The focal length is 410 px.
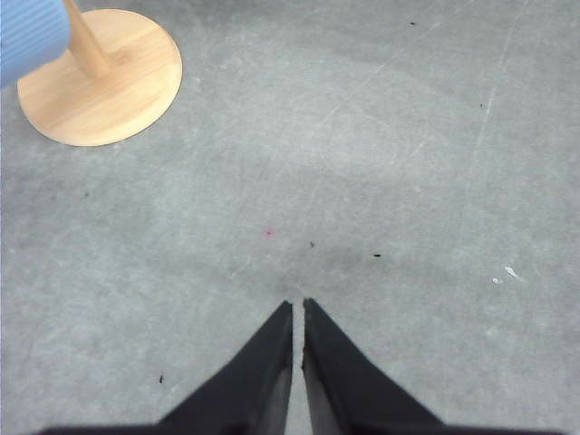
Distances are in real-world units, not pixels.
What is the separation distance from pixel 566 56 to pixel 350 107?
222 millimetres

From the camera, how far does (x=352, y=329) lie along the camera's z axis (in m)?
0.310

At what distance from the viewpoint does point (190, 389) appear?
0.296 m

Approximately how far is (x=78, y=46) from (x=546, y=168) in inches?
16.31

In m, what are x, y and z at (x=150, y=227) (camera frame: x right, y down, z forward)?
(-0.122, 0.009, 0.340)

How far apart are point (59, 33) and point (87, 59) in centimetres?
10.5

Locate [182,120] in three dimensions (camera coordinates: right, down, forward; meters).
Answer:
(-0.106, -0.088, 0.377)

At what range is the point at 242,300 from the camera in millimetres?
318

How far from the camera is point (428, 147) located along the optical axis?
366 millimetres

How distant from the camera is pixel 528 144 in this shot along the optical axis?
1.200ft

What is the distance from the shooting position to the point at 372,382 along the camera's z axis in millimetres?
78

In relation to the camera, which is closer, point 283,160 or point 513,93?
point 283,160

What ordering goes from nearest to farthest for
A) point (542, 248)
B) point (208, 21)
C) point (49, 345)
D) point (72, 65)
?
point (49, 345), point (542, 248), point (72, 65), point (208, 21)

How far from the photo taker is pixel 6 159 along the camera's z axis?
36.4cm

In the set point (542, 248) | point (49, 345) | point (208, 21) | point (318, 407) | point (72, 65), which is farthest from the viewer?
point (208, 21)

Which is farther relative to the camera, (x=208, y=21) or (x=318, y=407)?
(x=208, y=21)

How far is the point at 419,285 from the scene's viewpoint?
321 millimetres

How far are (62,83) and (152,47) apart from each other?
8.8 centimetres

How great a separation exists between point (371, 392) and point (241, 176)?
0.296 meters

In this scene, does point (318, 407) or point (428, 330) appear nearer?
point (318, 407)

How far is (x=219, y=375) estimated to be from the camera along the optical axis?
81 mm

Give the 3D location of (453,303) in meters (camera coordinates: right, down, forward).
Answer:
(0.120, 0.067, 0.316)

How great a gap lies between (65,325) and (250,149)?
0.666 ft
